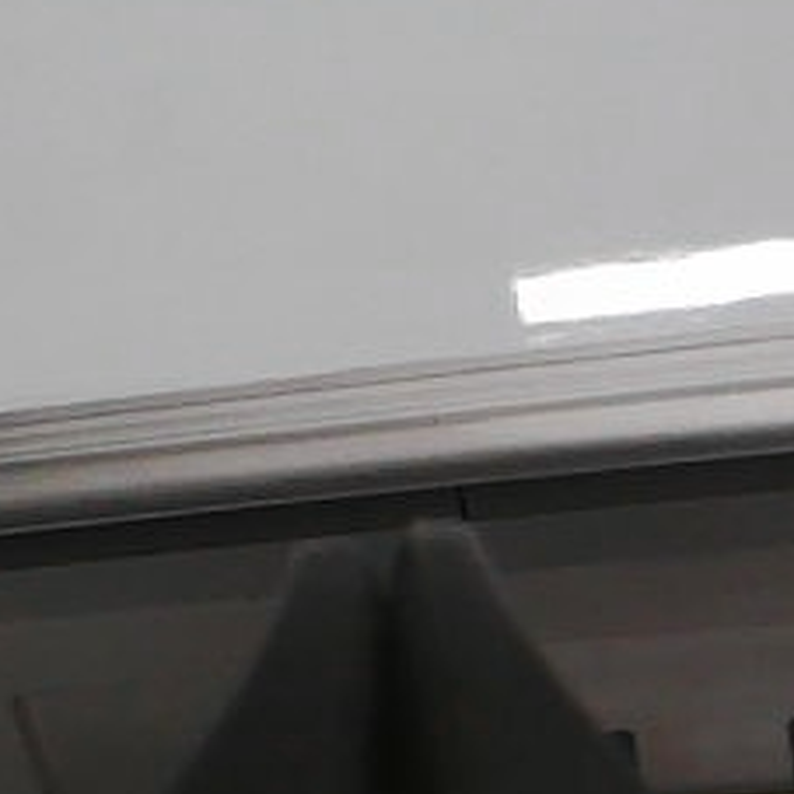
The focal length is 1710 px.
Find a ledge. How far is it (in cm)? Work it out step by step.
Location: (383, 424)
Opposite edges: (370, 371), (382, 482)
Size in pixels = sqrt((382 - 370)^2 + (482 - 371)^2) = 112 px
Real size ≈ 1.9 cm
Distance from the camera = focal length * real size / size in pixels = 1710 * 1.9 / 112 = 29.0 cm
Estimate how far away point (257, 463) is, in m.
0.298
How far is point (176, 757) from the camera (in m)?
0.383
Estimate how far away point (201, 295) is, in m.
0.306
